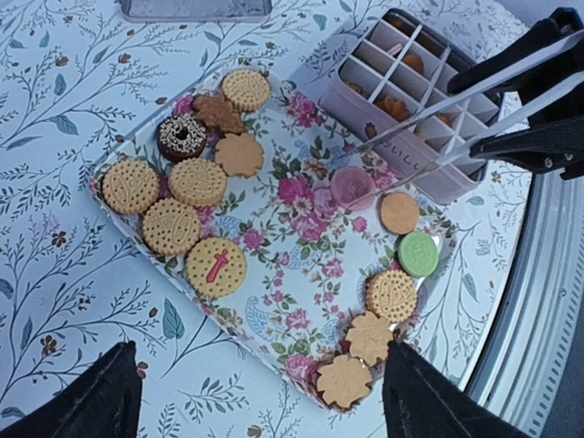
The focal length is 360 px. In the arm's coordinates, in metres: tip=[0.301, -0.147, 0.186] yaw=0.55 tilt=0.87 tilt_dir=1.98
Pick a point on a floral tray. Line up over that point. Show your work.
Floral tray: at (313, 251)
Spot straight below the gripper: (222, 342)
Error right in the picture ~ 0.075 m
Error up in the picture ~ 0.076 m
Picture right, in the arm's axes = (cos(yaw), sin(yaw)) = (cos(0.55), sin(0.55)) = (0.853, 0.523)
Picture up, in the arm's axes = (-sin(yaw), cos(yaw)) = (-0.523, 0.853)
Move = error right * picture right + error up * picture up = 0.075 * (0.853, 0.523) + 0.076 * (-0.523, 0.853) = (0.024, 0.104) m
New position = tip + move = (0.301, -0.147) + (0.024, 0.104) = (0.325, -0.043) m
Distance to move = sqrt(0.024**2 + 0.104**2) = 0.107 m
Lined up to begin with (within 0.02 m)? 0.107 >= 0.02, so no
